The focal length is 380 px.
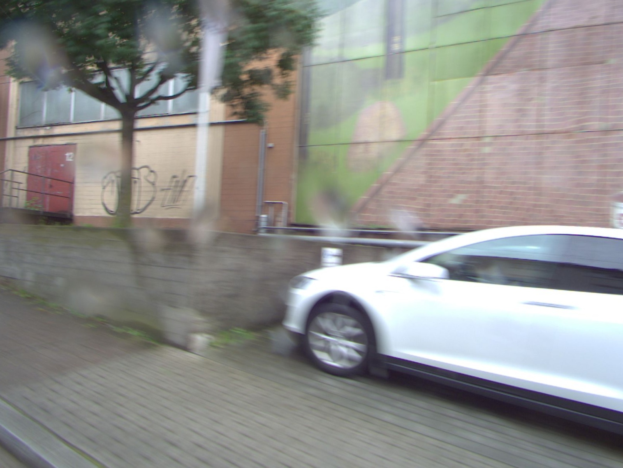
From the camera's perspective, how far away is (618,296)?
294 centimetres

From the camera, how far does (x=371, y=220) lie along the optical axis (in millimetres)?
10694

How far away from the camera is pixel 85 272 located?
5186 mm

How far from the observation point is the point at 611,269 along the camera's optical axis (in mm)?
2863

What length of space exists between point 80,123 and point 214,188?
641cm

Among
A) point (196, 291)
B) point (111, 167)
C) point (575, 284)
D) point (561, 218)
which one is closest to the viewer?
point (575, 284)

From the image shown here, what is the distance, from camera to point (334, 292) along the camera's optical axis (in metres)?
3.93

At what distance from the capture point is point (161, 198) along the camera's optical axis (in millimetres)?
12693

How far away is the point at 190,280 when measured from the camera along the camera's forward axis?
4136 mm

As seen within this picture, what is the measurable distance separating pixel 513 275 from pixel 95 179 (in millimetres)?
14251

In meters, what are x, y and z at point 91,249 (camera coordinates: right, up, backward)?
(-3.01, -0.20, -5.17)

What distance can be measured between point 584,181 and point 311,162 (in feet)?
22.1

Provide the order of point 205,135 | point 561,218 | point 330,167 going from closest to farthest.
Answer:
point 205,135, point 561,218, point 330,167

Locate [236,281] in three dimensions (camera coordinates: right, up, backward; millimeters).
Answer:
(-935, -567, -4733)

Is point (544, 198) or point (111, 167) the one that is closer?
point (544, 198)

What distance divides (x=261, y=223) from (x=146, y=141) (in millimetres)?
5357

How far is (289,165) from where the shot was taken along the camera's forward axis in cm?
1127

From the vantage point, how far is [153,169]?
12842 millimetres

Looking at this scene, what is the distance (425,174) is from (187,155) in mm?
7412

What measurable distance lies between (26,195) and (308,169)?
1156 cm

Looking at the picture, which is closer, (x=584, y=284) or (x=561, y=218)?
(x=584, y=284)

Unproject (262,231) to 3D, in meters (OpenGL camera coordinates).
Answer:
(-1.42, 0.08, -11.08)

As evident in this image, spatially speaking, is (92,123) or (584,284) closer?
(584,284)
